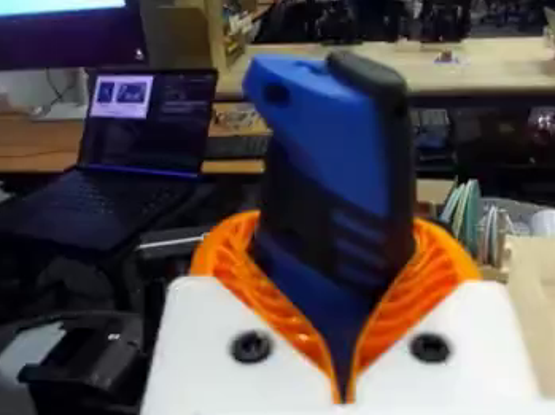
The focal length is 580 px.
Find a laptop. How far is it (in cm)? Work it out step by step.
Position in the image: (124, 188)
Edges: (55, 242), (195, 70)
Span in the image = sqrt((195 - 55)^2 + (242 - 70)^2) = 222 px
True span ≈ 39.5 cm
Depth = focal length * true span / span in the image = 580 * 39.5 / 222 = 103.2 cm
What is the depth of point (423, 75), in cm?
239.7
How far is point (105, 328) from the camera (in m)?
0.39
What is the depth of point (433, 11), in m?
3.04
